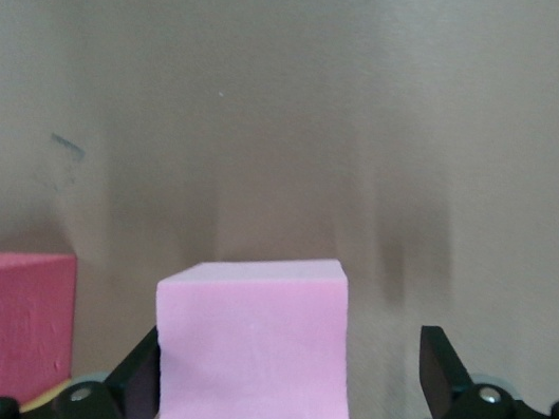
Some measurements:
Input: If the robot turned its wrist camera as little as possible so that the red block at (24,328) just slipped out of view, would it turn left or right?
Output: Right
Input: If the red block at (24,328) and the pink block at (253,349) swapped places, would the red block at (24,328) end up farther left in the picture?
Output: No
